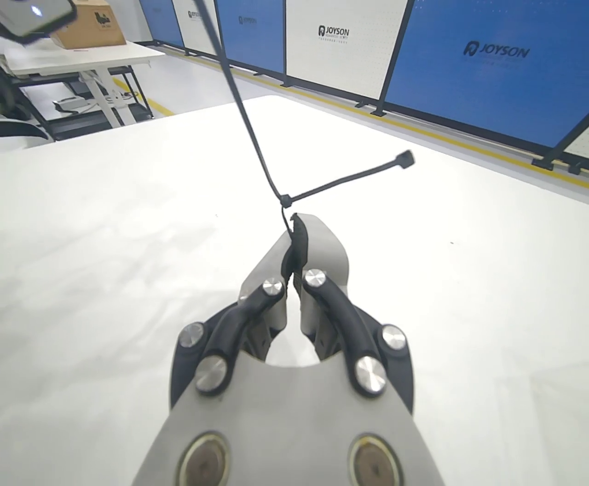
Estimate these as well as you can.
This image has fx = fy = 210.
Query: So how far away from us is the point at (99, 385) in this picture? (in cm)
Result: 14.4
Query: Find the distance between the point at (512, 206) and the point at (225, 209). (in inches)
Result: 15.7
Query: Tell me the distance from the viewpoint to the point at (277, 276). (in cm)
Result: 8.7
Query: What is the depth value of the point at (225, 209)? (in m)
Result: 0.264
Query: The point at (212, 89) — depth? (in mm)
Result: 2325
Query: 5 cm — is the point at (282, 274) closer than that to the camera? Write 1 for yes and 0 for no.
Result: 0
